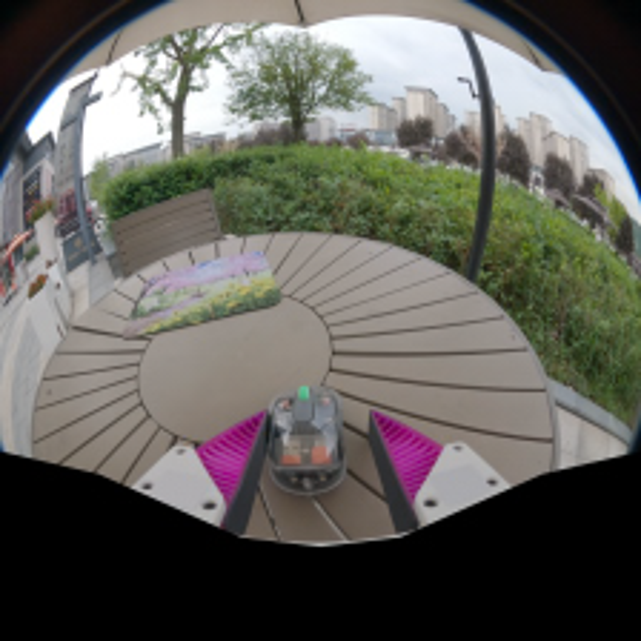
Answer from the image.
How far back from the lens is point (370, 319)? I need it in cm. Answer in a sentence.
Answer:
Along the camera's viewing axis, point (370, 319) is 33.0 cm out.
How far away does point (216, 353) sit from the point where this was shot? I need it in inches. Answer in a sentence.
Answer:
From the viewpoint of this photo, point (216, 353) is 11.2 in away.
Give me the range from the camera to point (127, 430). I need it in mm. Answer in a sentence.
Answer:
From the lens, point (127, 430) is about 185 mm away.
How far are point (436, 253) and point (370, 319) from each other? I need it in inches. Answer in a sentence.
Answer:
A straight line from point (436, 253) to point (370, 319) would be 53.6 in long.
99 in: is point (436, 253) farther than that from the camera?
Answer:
No.
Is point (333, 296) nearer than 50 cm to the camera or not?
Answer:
Yes.
